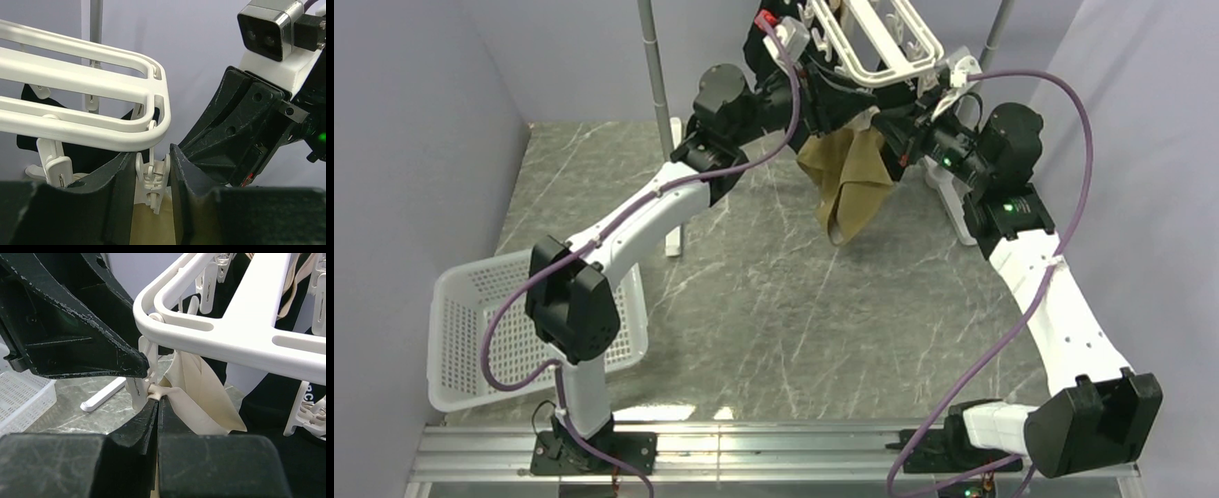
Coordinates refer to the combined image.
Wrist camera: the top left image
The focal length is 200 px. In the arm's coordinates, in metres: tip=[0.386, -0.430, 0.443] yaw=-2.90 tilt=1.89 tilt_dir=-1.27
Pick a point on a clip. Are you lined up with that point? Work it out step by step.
Clip: at (153, 185)
Spot straight below the gripper: (154, 147)
Error right in the image ≈ 0.004 m
Error up in the image ≈ -0.012 m
Image right, in the arm's axes = (cos(yaw), sin(yaw)) = (cos(-2.90), sin(-2.90)) = (-0.971, -0.239)
Image up, in the arm's axes = (-sin(yaw), cos(yaw)) = (0.239, -0.971)
Move = error right × image right + error up × image up = 0.004 × (-0.971, -0.239) + (-0.012) × (0.239, -0.971) = (-0.007, 0.011) m
Goal = tip + move = (0.386, -0.430) + (-0.007, 0.011) = (0.379, -0.419) m
Distance to move = √((-0.007)² + 0.011²) = 0.013 m
Lined up (within 0.02 m)? 0.013 < 0.02, so yes
